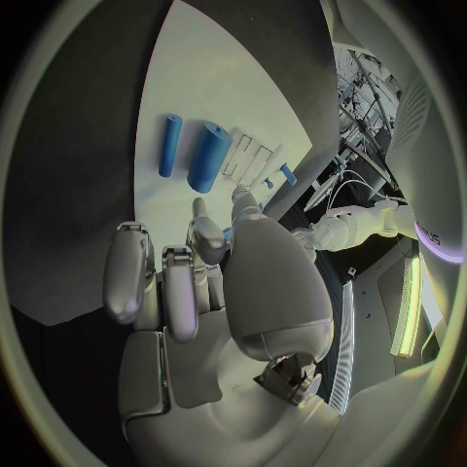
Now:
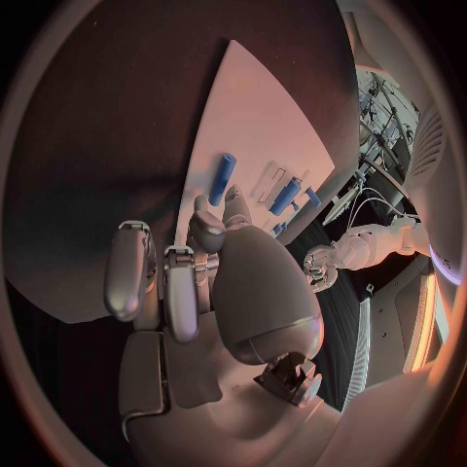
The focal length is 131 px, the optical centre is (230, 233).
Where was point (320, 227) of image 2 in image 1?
[301, 212]
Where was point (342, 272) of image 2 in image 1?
[323, 255]
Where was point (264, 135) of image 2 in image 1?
[222, 97]
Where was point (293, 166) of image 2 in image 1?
[263, 137]
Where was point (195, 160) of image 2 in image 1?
[142, 125]
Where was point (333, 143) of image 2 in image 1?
[309, 118]
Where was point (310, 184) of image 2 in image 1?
[285, 161]
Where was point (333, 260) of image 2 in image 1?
[311, 242]
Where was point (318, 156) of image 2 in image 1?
[292, 129]
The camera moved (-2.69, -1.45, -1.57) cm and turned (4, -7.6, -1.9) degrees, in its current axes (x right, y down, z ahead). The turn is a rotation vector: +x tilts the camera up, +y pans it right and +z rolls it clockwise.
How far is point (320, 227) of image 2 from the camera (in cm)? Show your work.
Same point in image 1: (301, 212)
Lens distortion: too large to triangulate
Depth ≈ 212.0 cm
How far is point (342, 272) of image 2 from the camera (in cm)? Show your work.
Same point in image 1: (323, 255)
Lens distortion: too large to triangulate
Depth ≈ 192.4 cm
